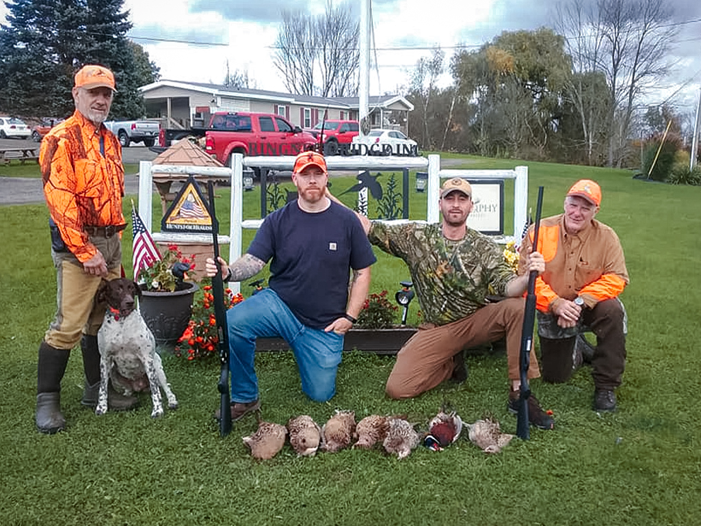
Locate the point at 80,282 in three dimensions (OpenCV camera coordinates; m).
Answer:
(-1.49, 0.11, 3.54)

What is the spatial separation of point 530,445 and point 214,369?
2.26 meters

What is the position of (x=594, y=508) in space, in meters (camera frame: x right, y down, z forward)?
(1.10, 1.11, 2.90)

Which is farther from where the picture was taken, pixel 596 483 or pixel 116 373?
pixel 116 373

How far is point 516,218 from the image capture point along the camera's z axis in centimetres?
532

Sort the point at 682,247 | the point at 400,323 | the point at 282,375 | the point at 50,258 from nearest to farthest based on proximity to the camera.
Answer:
1. the point at 282,375
2. the point at 400,323
3. the point at 50,258
4. the point at 682,247

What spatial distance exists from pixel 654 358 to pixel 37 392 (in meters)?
4.31

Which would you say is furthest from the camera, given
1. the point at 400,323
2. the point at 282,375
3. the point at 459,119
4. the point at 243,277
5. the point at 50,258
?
the point at 459,119

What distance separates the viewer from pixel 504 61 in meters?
38.5

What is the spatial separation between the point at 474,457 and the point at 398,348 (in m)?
1.61

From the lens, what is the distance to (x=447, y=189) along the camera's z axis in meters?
3.81

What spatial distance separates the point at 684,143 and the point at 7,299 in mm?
32451

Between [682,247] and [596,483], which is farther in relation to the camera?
[682,247]

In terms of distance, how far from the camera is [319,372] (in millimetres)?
3955

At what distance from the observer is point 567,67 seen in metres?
38.3

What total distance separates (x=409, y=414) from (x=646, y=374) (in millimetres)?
1902

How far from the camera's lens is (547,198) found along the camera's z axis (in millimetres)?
17200

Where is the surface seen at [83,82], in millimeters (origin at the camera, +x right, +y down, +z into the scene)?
(-1415, -958, 3404)

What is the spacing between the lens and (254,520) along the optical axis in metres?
2.79

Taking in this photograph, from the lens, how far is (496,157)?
1395 inches

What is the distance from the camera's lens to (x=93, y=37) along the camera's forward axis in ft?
75.6

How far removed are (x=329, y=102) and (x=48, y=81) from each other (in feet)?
57.4
